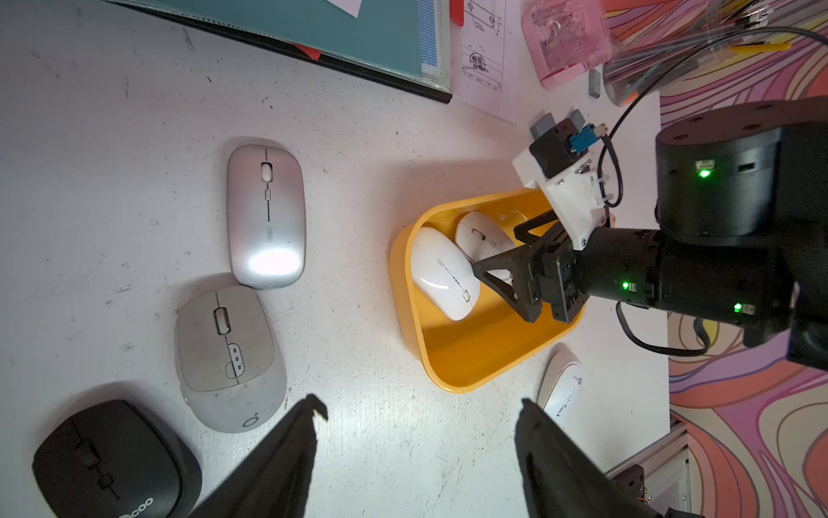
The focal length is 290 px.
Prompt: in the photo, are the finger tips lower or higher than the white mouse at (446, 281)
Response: The finger tips are lower in the photo.

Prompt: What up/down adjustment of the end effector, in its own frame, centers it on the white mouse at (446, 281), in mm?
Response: Shift 70 mm down.

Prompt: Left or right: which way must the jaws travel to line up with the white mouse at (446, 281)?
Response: Right, no doubt.

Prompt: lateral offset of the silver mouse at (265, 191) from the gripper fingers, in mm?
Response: My estimate is 119 mm left.

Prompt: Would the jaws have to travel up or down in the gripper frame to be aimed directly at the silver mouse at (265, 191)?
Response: It's up.

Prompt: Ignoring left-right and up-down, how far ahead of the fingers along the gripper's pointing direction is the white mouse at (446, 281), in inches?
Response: Roughly 7.5 in.

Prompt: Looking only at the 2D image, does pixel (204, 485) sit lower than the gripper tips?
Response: Yes.

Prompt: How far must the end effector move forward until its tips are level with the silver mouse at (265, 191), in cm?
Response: That'd be 16.4 cm.

